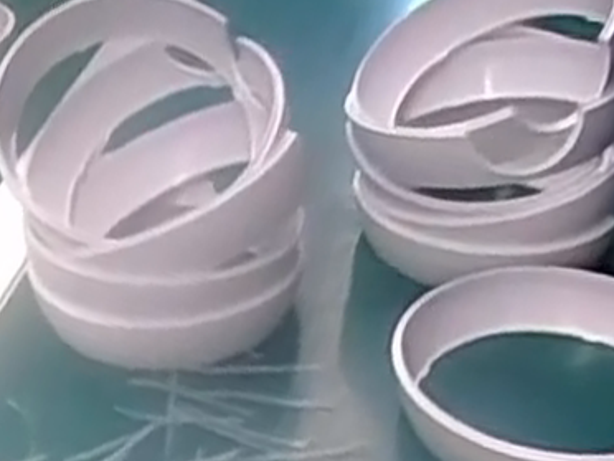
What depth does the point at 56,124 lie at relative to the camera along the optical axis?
1.883 feet

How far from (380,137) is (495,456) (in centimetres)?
14.9

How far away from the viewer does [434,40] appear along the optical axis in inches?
24.29

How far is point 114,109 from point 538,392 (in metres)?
0.223

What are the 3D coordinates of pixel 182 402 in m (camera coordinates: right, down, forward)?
(-0.049, 0.067, 0.490)

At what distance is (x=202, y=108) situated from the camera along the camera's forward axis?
1.824ft

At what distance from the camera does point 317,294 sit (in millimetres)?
552

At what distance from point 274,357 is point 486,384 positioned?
8.6 cm

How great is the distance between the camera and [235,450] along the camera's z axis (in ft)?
1.525

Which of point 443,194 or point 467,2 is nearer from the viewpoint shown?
point 443,194

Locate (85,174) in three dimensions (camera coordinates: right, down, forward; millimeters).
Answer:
(-98, -25, 546)

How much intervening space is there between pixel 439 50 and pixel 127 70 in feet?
0.524

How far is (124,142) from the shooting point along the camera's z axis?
1.800 feet

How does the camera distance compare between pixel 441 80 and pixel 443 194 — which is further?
pixel 441 80

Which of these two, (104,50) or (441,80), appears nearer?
(104,50)

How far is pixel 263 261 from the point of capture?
498mm

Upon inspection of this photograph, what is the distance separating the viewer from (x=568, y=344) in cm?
52.9

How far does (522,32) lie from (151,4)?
0.185 meters

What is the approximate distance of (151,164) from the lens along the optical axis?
557 millimetres

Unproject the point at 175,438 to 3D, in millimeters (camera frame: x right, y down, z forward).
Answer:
(-50, 78, 469)

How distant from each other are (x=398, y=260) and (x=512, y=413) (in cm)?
8.2
